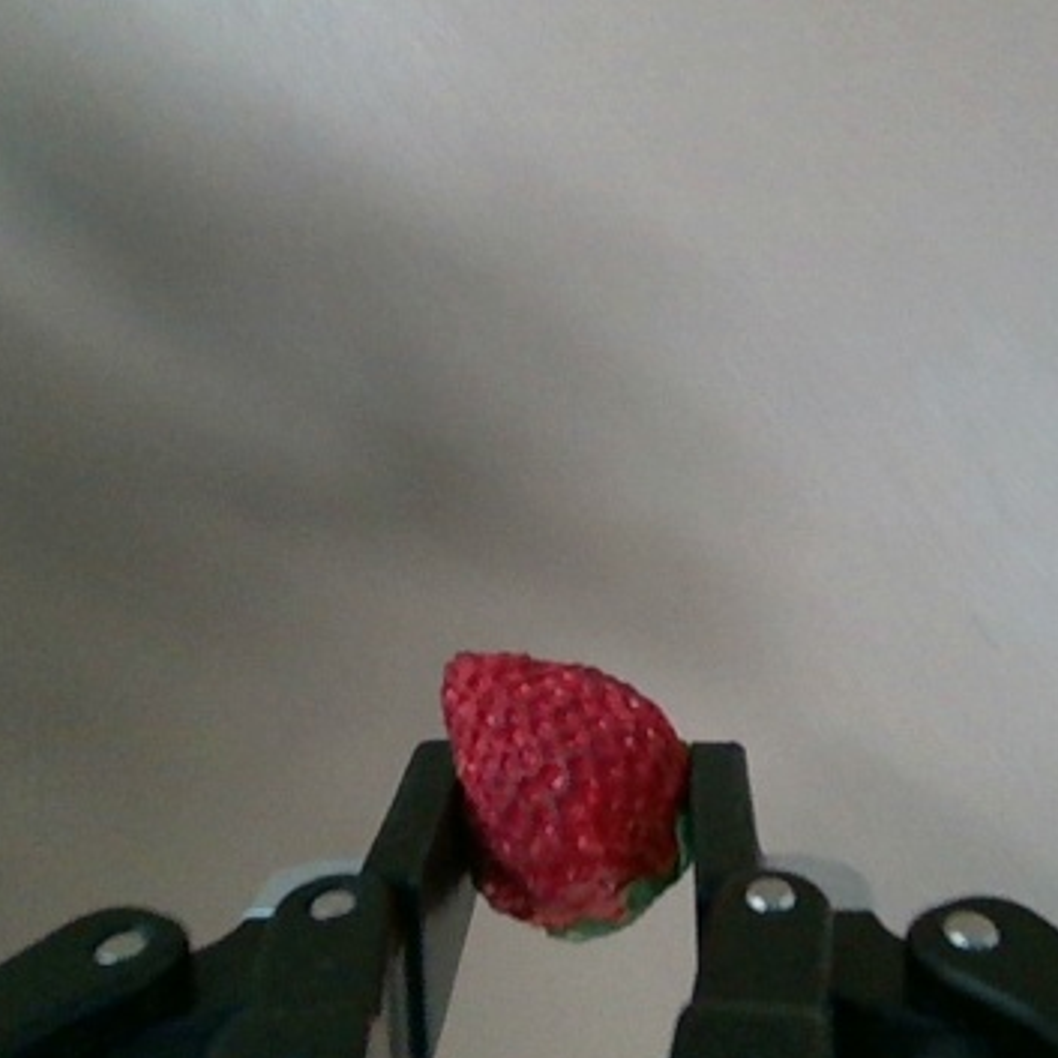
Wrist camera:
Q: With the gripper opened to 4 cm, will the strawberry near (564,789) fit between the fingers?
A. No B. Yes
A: B. Yes
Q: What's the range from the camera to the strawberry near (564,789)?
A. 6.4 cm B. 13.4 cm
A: B. 13.4 cm
